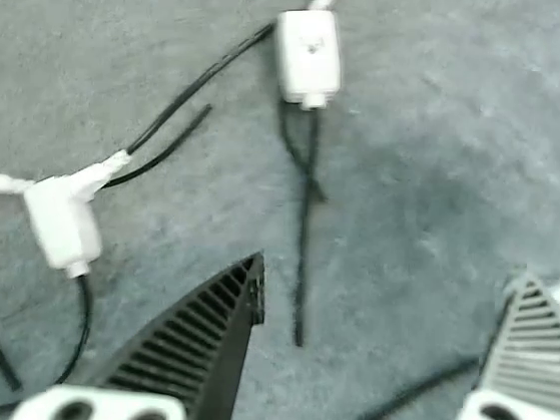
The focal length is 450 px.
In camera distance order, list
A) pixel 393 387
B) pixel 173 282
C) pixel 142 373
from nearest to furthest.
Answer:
pixel 142 373 < pixel 393 387 < pixel 173 282

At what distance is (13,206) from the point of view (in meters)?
0.285

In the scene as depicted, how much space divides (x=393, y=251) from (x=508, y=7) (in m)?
0.154

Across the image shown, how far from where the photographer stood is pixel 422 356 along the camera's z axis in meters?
0.224

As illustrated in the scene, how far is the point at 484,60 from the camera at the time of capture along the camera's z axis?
250mm

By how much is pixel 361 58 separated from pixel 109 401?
235 mm

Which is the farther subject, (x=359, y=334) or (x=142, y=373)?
(x=359, y=334)

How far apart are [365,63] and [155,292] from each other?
0.177m

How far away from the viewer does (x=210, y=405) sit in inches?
3.48

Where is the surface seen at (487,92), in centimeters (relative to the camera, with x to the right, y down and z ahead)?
(11.3, -6.4, 24.6)

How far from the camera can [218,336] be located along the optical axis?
3.93 inches

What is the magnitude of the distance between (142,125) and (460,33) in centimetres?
19.5

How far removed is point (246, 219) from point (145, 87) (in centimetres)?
11.0

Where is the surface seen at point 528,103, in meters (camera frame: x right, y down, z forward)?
(0.133, -0.057, 0.241)

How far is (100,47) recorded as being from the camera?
0.298 meters

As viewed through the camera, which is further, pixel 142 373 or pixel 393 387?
pixel 393 387

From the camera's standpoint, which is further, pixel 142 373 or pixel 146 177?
pixel 146 177

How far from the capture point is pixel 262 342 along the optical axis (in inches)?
9.40

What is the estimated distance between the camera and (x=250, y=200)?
0.841 feet

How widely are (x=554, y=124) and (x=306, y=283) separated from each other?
15.5 centimetres

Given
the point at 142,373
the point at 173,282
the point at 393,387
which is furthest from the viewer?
the point at 173,282

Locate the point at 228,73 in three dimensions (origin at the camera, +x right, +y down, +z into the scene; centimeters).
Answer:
(-3.1, -8.4, 27.7)

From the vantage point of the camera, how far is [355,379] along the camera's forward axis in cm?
22.7
